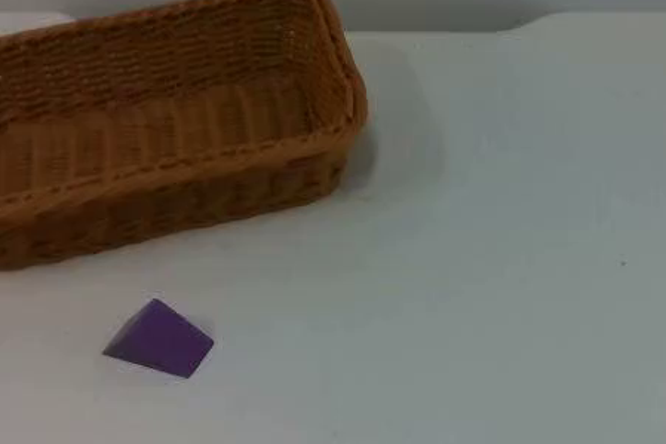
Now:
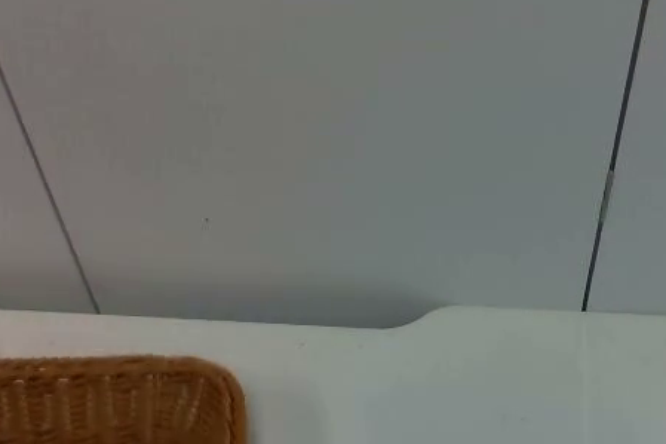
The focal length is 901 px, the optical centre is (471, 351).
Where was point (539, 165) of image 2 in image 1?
out of view
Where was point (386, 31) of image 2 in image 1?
out of view
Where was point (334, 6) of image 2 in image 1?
out of view
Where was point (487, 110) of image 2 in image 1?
out of view
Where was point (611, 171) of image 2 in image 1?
out of view
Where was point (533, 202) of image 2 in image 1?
out of view
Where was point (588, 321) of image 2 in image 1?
out of view
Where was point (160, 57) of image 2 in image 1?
out of view
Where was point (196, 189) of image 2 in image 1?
out of view
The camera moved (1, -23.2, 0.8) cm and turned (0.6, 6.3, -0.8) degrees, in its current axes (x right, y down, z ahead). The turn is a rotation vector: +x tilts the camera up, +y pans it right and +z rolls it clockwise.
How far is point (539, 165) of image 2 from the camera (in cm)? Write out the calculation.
In image 1: out of view, so can't triangulate
Depth ≈ 63.0 cm
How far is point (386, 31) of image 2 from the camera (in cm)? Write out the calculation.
In image 1: out of view, so can't triangulate
Depth ≈ 55.7 cm
